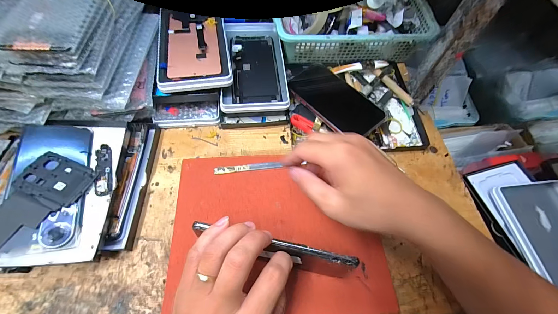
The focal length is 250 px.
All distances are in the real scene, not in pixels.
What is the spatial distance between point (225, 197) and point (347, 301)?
7.31 inches

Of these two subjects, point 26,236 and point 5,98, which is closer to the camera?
point 26,236

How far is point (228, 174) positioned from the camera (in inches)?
13.21

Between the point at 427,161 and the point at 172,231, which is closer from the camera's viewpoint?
the point at 172,231

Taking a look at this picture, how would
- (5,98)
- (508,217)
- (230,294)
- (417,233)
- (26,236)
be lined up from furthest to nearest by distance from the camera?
(508,217) > (5,98) > (26,236) > (417,233) > (230,294)

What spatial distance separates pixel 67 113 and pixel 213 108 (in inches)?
7.41

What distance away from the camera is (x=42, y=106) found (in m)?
0.307

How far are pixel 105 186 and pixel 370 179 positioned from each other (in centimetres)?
30.2

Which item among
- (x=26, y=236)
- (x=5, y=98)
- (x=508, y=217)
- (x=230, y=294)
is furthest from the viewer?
(x=508, y=217)

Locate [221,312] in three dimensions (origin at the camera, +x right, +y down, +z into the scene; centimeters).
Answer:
(-4.1, 11.2, 17.9)

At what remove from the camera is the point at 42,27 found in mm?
252

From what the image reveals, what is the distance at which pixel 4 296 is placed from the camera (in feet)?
0.860

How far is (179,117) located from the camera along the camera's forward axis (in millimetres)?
360

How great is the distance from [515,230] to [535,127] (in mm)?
293

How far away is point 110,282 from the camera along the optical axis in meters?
0.274

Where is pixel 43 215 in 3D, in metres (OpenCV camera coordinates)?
(-0.251, 0.062, 0.266)

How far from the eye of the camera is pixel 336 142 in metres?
0.226

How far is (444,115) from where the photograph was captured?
53.4 cm

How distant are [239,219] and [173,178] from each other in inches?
4.32

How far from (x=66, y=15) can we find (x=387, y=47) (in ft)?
1.429

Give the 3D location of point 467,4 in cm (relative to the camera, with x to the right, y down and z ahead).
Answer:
(21.4, -17.3, 28.2)

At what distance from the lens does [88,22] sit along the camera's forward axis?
27.0cm

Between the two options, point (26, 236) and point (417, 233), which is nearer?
point (417, 233)
